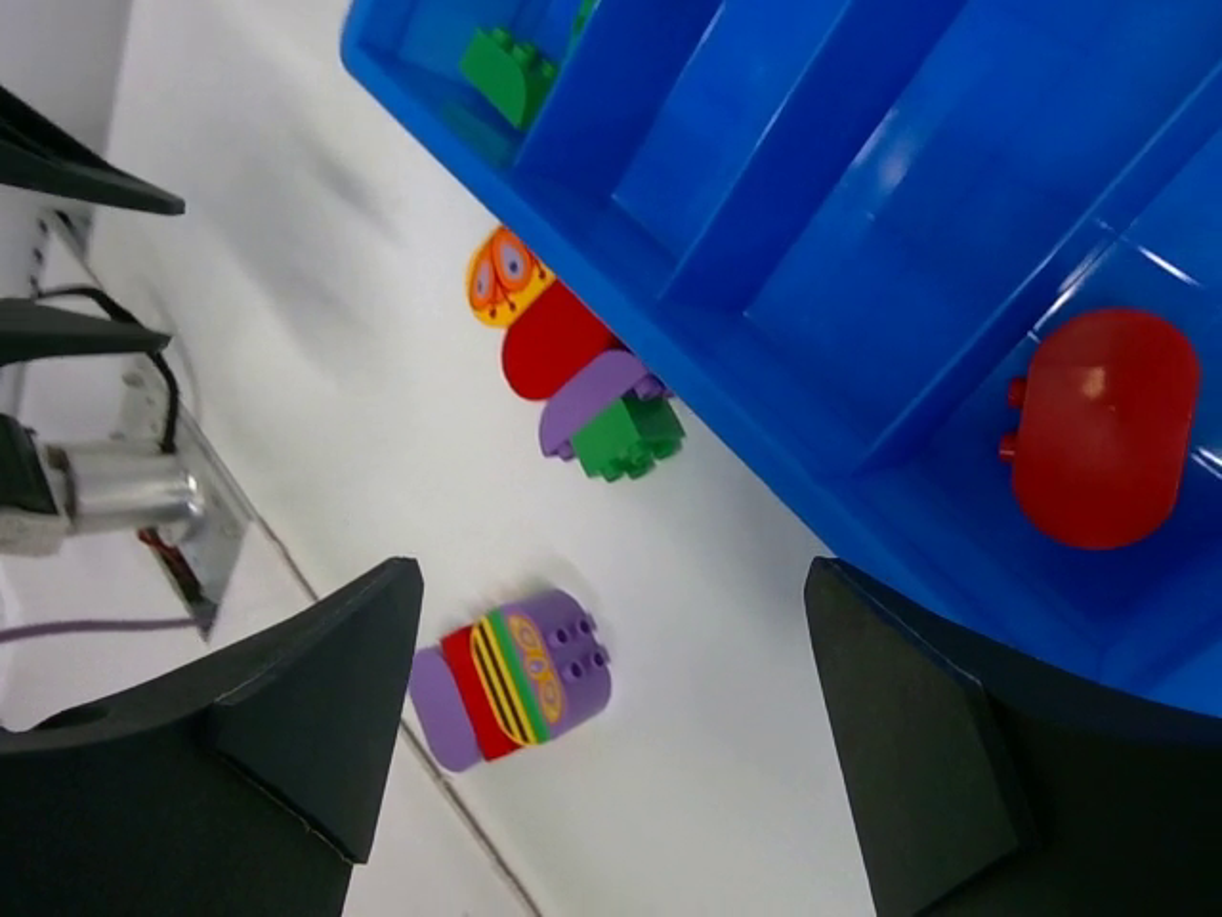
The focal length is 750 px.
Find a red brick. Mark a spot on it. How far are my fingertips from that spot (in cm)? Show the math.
Where the fingertips would meet: pixel (610, 577), depth ≈ 14.9 cm
Red brick: pixel (1102, 426), depth ≈ 18.7 cm
Ahead = object depth - fingertip depth = 18.7 - 14.9 = 3.8 cm
Right of the fingertips ≈ 12.3 cm
Down from the fingertips ≈ -3.2 cm
Distance = √(ahead² + right² + down²) = √(3.8² + 12.3² + (-3.2)²) = 13.3 cm
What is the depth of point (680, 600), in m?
0.317
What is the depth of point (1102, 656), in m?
0.200
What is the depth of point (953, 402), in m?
0.226
